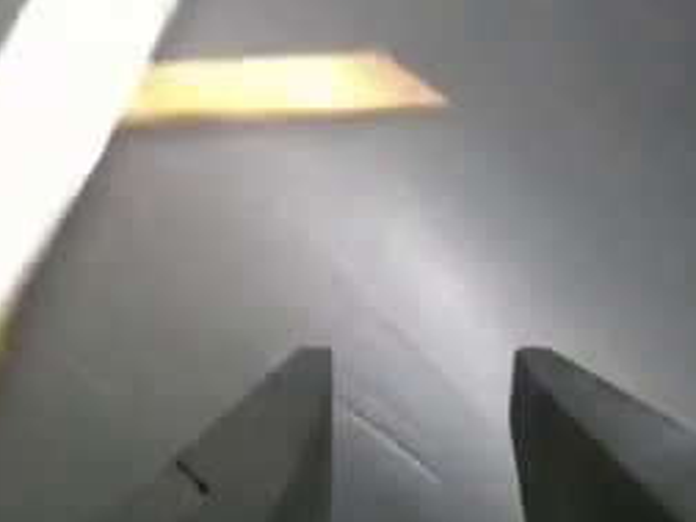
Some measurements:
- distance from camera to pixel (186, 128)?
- 21.5 centimetres
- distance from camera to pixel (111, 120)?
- 21.7 centimetres
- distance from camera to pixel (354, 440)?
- 7.8 centimetres
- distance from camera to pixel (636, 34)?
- 21.8 centimetres
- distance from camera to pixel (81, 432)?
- 19.6 centimetres
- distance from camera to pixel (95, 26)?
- 22.4 centimetres
